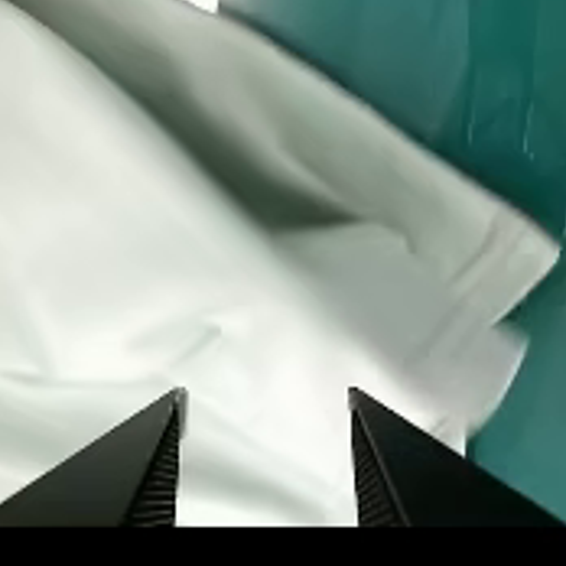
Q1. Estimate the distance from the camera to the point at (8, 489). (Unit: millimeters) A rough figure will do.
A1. 330 mm.

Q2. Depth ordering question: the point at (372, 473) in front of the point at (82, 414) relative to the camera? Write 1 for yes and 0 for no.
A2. 1

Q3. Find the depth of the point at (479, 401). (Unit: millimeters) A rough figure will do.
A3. 277 mm.

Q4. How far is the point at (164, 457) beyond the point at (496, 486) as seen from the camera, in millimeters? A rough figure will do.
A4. 26 mm.

